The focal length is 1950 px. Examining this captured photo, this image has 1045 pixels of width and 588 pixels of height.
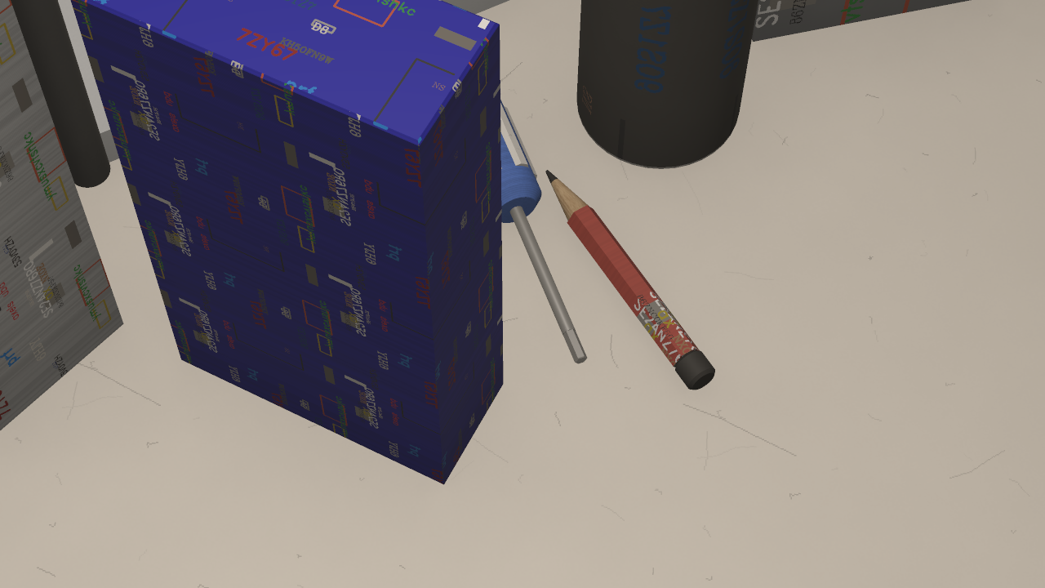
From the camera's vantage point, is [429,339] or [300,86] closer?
[300,86]

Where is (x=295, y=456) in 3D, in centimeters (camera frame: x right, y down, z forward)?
(-6.7, 4.8, 57.4)

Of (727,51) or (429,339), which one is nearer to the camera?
(429,339)

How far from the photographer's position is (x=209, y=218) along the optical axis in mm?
499

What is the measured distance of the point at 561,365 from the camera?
1.934ft

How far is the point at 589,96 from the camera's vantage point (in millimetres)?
610

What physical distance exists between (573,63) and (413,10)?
21.4 cm

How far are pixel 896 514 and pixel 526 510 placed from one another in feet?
0.352

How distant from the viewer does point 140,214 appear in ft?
1.699

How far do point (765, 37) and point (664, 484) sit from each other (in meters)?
0.168

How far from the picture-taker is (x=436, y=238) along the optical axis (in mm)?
459

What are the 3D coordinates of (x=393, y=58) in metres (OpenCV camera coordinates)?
(-0.029, -0.052, 0.431)

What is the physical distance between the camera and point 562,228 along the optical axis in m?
0.614

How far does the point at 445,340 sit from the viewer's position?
19.85 inches

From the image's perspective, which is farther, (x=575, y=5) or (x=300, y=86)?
(x=575, y=5)

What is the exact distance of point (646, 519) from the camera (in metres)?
0.564

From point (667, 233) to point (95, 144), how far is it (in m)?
0.181
